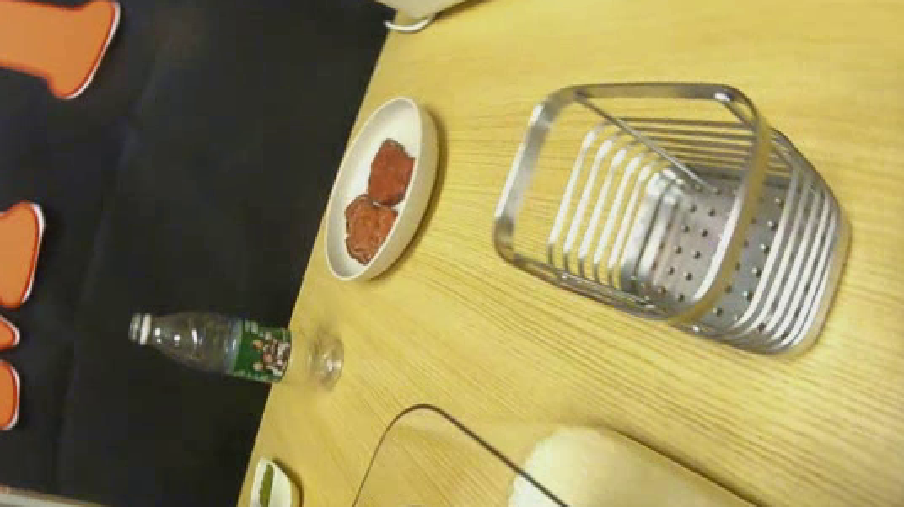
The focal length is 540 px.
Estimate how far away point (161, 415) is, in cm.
74.0
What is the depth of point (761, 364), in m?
0.179
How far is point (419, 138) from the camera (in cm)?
49.0
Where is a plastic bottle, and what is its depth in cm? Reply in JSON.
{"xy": [240, 347], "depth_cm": 51.1}
